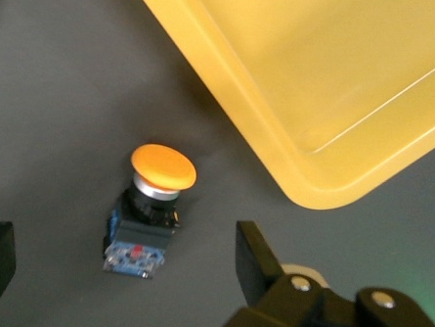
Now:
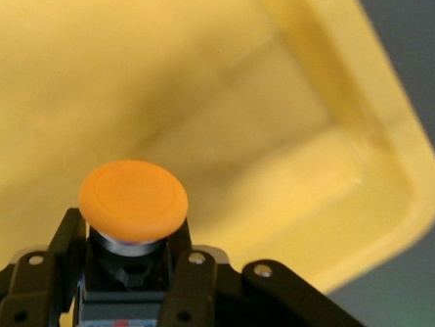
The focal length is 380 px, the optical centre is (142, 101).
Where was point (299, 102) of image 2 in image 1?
out of view
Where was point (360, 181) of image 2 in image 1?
out of view
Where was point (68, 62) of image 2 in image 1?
out of view
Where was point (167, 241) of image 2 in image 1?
on the gripper
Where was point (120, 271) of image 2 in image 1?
moved
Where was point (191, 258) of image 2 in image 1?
on the gripper
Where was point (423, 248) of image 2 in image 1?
out of view
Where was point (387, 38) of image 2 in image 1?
out of view
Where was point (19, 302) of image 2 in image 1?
on the gripper
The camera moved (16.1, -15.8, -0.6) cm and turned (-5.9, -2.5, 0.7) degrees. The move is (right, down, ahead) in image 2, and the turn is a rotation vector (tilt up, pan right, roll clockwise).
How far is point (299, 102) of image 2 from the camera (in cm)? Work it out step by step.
In image 1: out of view, so can't triangulate
Depth ≈ 18.4 cm
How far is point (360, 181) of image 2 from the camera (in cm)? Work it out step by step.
In image 1: out of view, so can't triangulate
Depth ≈ 20.4 cm
